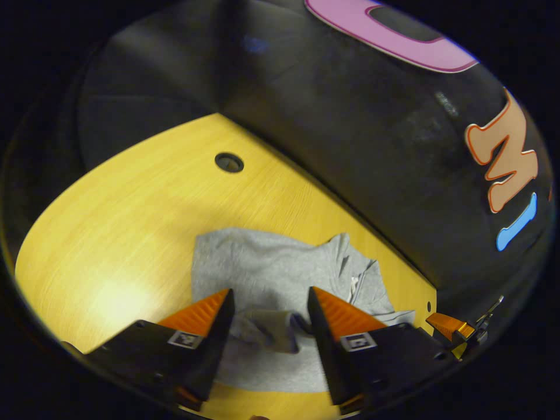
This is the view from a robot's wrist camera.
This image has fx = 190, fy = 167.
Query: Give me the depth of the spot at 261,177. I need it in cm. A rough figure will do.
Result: 33
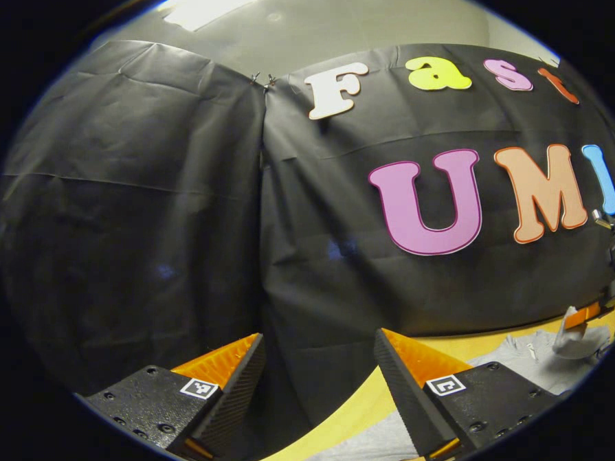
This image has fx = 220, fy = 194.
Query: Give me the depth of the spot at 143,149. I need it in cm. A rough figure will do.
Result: 36
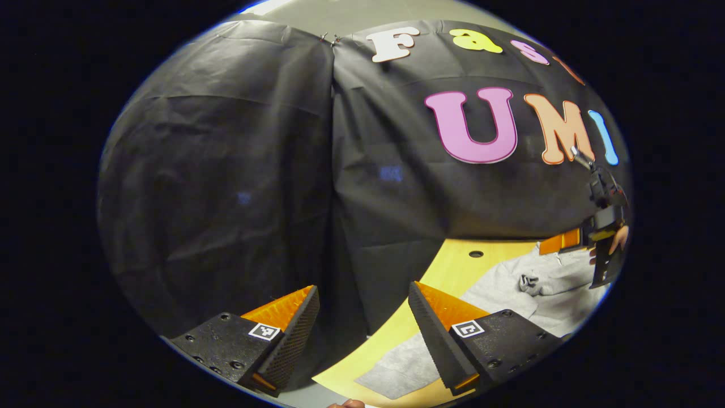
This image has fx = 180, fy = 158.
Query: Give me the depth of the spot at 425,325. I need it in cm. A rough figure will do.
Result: 9
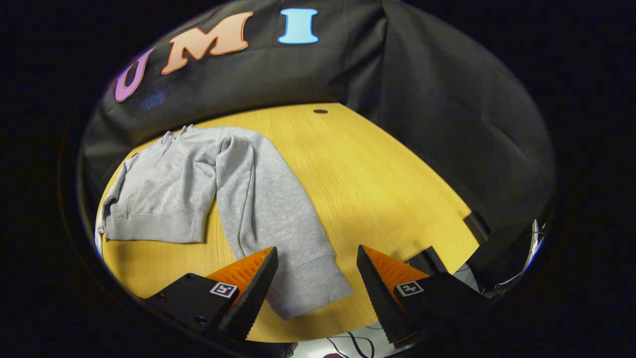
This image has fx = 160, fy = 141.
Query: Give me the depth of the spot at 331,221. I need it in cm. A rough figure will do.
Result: 22
